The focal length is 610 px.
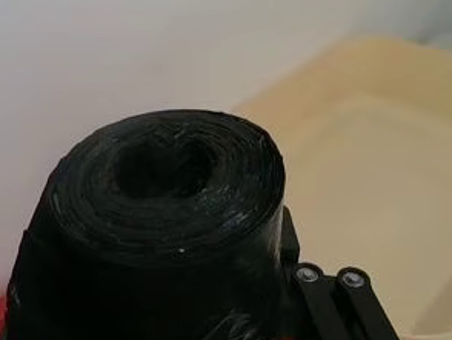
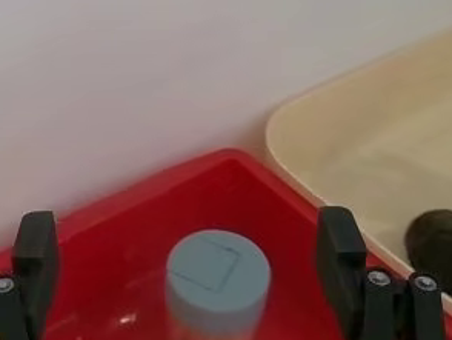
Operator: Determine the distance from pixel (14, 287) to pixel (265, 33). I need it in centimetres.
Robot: 27 cm
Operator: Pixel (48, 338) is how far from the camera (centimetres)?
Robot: 34 cm
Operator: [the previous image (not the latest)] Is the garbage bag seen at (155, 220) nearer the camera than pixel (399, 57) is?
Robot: yes
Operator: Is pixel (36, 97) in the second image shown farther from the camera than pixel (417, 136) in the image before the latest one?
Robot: no
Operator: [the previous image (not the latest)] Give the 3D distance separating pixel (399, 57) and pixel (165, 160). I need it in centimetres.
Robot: 61 cm
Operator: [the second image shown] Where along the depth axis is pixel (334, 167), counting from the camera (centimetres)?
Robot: 49 cm
